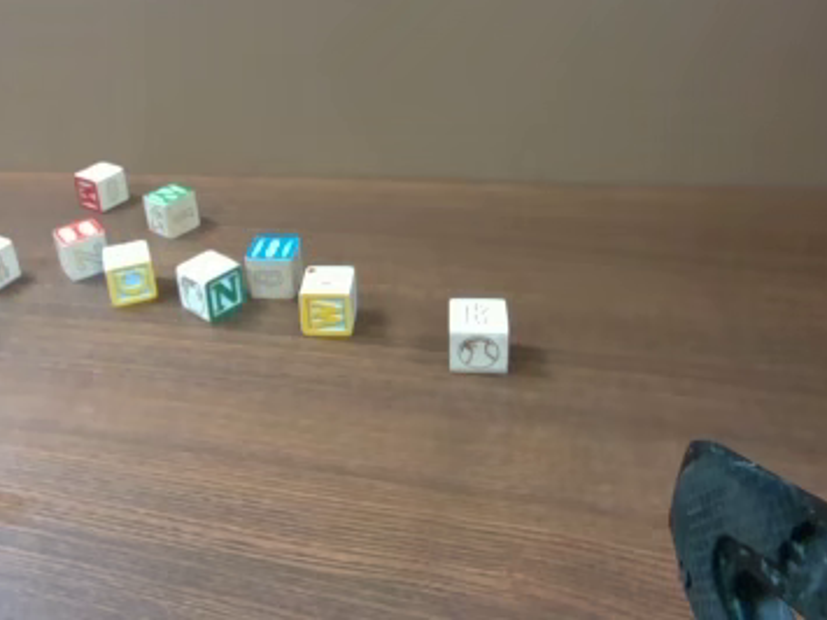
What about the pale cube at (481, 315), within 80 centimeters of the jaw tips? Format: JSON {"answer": true}
